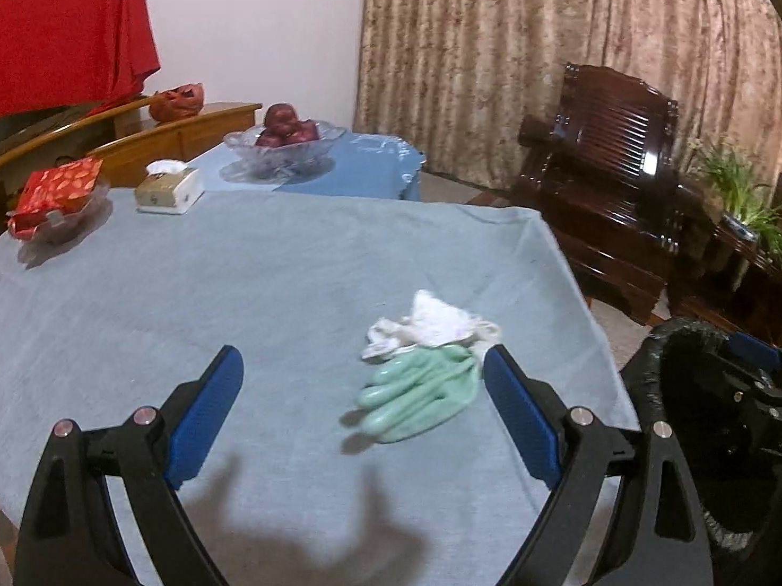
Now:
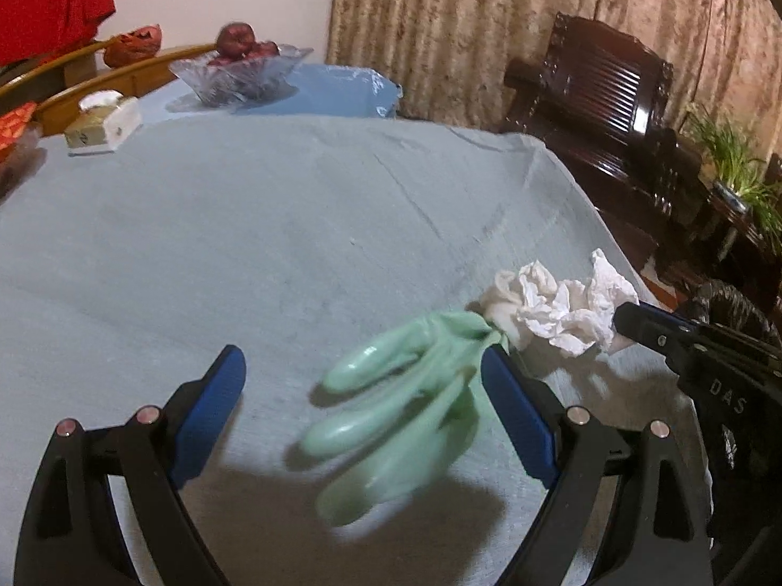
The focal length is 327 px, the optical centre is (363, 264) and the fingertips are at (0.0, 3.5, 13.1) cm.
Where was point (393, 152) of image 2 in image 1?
[412, 229]
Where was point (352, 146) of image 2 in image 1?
[381, 224]
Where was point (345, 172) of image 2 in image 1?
[378, 249]
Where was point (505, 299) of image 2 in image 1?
[484, 340]
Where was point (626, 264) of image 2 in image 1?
[586, 314]
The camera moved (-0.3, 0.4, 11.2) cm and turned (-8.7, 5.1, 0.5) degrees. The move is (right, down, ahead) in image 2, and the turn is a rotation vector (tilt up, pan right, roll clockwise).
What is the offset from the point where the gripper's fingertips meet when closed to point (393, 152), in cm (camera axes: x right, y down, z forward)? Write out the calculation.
In image 1: (412, 229)
Lens distortion: too large to triangulate
Estimated depth ~ 33.0 cm
Right of the camera ~ 3.1 cm
Down from the camera ~ -11.8 cm
From the fingertips = (right, down, depth) - fingertips = (3.1, -11.8, 33.0) - (0.0, 3.5, 13.1) = (3.1, -15.3, 19.9) cm
Between the fingers? no
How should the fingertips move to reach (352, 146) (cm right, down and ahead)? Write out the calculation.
In image 1: (381, 224)
Lens distortion: too large to triangulate
Estimated depth ~ 33.5 cm
Right of the camera ~ -1.2 cm
Down from the camera ~ -12.7 cm
From the fingertips = (right, down, depth) - fingertips = (-1.2, -12.7, 33.5) - (0.0, 3.5, 13.1) = (-1.2, -16.2, 20.4) cm
Between the fingers? no
